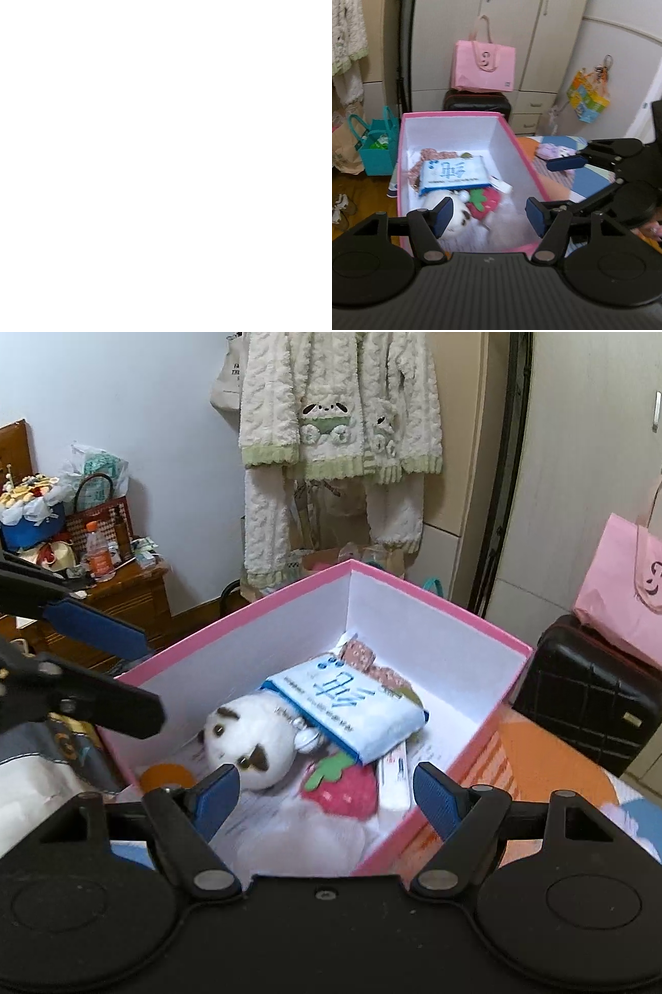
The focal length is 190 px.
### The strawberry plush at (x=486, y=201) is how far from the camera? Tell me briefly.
Its depth is about 0.321 metres.

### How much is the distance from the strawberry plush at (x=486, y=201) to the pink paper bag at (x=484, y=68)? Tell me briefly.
Looks like 0.782 metres.

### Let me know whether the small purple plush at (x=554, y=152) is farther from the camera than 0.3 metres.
Yes

